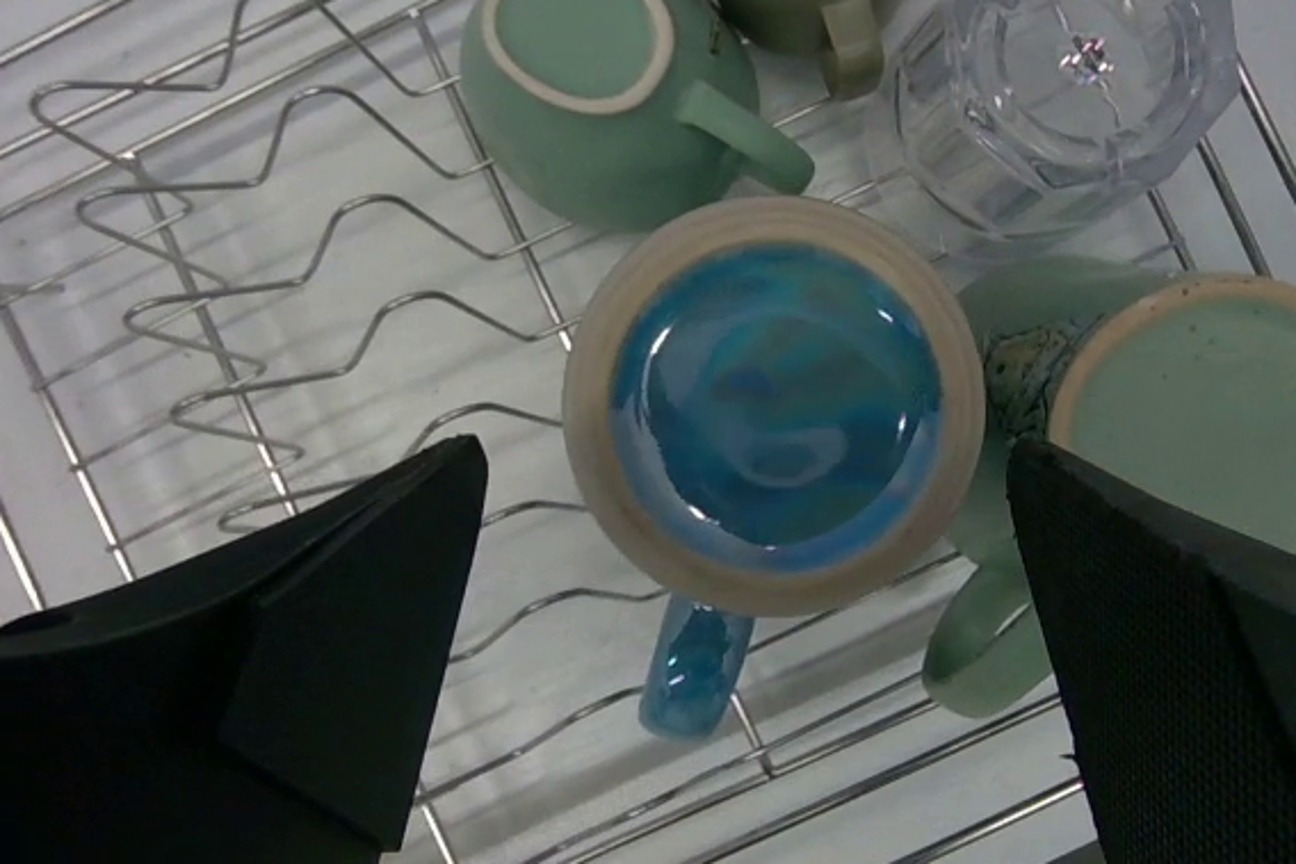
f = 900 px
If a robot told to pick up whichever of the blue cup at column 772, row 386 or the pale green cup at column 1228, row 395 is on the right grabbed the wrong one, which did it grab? the blue cup
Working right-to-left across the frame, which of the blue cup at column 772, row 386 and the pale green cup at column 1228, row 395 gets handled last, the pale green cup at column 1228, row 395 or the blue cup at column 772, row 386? the blue cup
